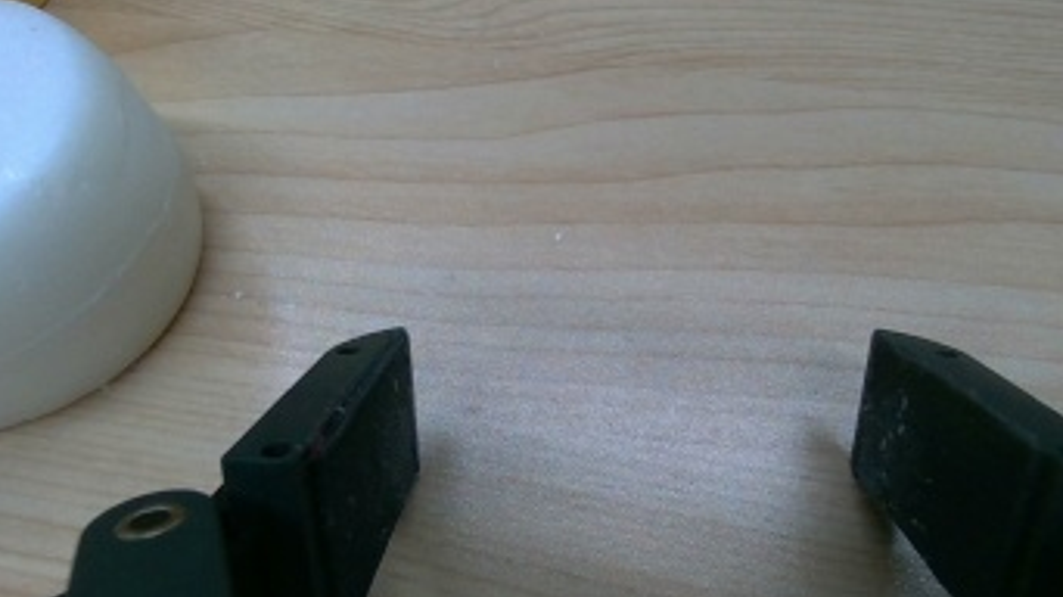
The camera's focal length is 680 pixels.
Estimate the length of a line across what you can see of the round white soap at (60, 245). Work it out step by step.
Real size ~ 5.8 cm
Edge pixels: (60, 23), (60, 405)
Apparent size = 405 - 23 = 382 px
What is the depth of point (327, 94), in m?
0.145
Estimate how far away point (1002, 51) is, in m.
0.152
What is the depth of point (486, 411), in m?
0.110
